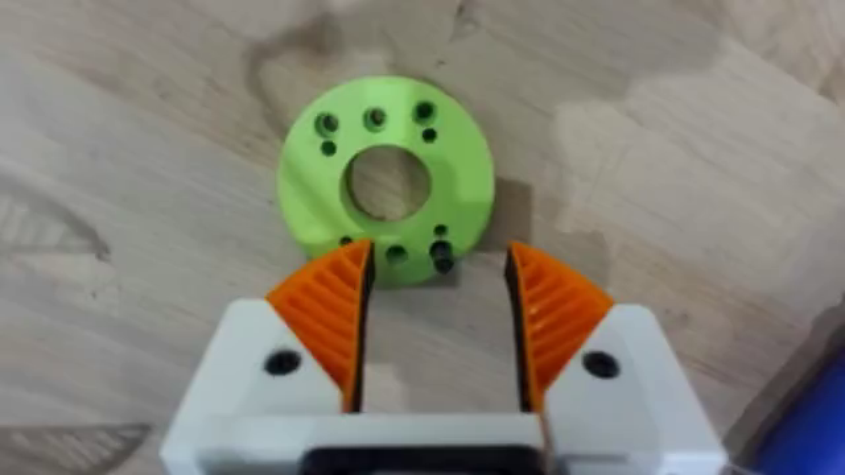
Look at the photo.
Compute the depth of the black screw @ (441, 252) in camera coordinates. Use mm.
199 millimeters
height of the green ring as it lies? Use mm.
22 millimeters
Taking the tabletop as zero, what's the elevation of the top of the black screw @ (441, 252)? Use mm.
26 millimeters
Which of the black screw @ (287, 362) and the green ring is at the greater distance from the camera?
The green ring
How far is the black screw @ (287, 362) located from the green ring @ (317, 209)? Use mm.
90 millimeters
